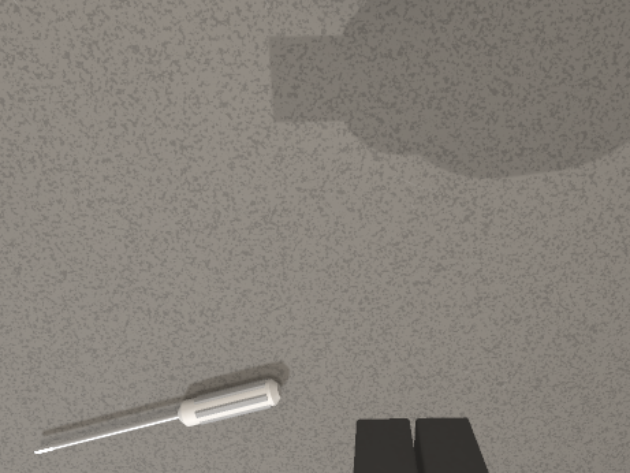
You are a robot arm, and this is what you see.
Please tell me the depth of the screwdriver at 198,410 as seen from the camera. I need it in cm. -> 30.2 centimeters.
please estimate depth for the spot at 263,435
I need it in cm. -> 32.5 centimeters.
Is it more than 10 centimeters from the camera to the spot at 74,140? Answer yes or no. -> Yes.
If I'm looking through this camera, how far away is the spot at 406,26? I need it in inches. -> 9.2 inches.
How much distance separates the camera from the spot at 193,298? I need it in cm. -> 28.8 centimeters.
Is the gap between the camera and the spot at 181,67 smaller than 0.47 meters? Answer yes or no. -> Yes.
